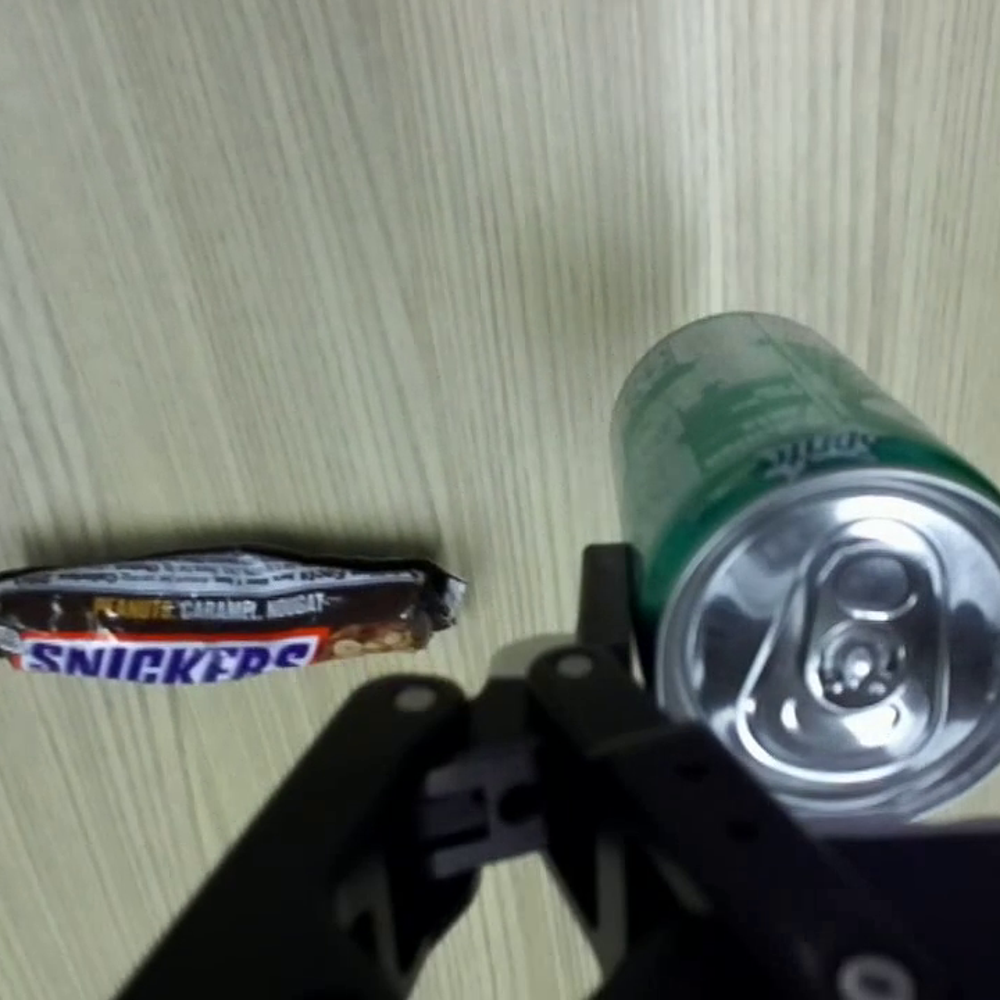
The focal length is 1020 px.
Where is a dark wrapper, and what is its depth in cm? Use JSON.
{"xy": [213, 620], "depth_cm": 27.8}
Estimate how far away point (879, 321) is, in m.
0.298
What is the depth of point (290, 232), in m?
0.261
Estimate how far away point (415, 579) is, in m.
0.296
